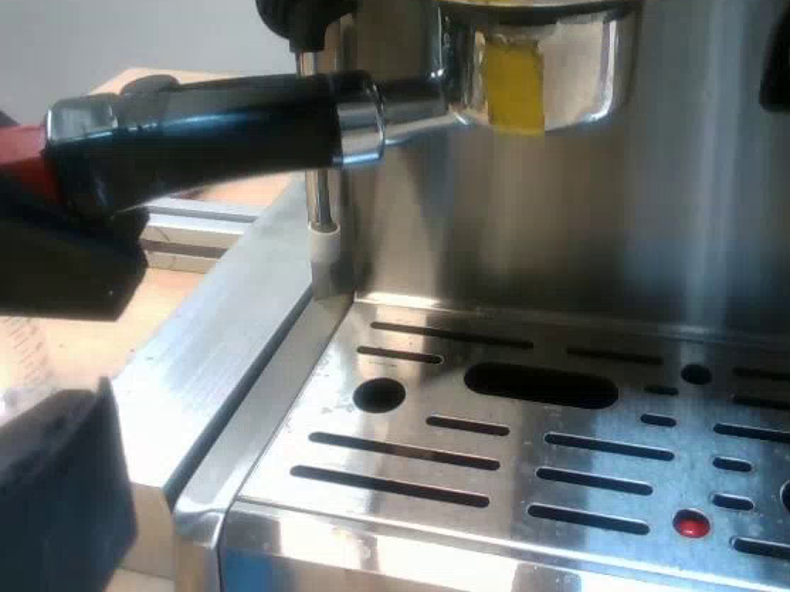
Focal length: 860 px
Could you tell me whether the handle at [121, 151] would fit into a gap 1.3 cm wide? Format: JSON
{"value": false}
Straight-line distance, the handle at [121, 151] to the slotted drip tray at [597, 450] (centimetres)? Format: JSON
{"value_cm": 17.1}
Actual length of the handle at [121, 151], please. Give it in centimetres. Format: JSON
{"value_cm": 8.4}
